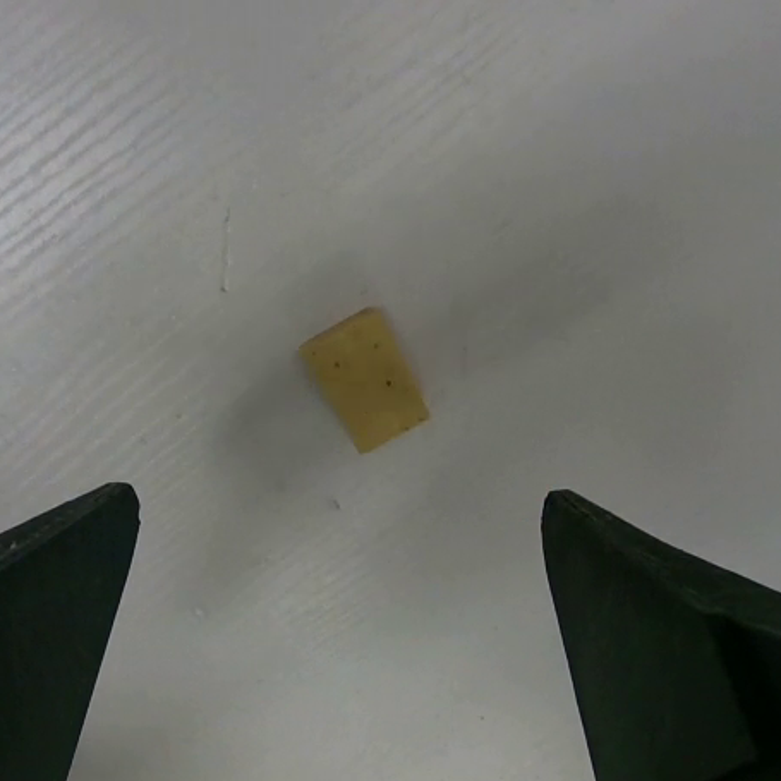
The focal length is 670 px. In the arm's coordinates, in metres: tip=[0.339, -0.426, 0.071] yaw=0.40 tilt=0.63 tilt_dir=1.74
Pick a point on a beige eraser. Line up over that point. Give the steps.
Beige eraser: pixel (357, 364)
Where the gripper would land: (318, 448)
Offset right in the image ≈ 0.009 m
Offset up in the image ≈ 0.026 m
Image right, in the arm's axes = (cos(yaw), sin(yaw)) = (cos(0.40), sin(0.40)) = (0.921, 0.389)
Image up, in the arm's axes = (-sin(yaw), cos(yaw)) = (-0.389, 0.921)
Move = offset right × image right + offset up × image up = 0.009 × (0.921, 0.389) + 0.026 × (-0.389, 0.921) = (-0.002, 0.027) m
Goal = tip + move = (0.339, -0.426) + (-0.002, 0.027) = (0.337, -0.399) m
Distance to move = √((-0.002)² + 0.027²) = 0.027 m
Lined up before the move (within 0.02 m)? 0.027 ≥ 0.02, so no
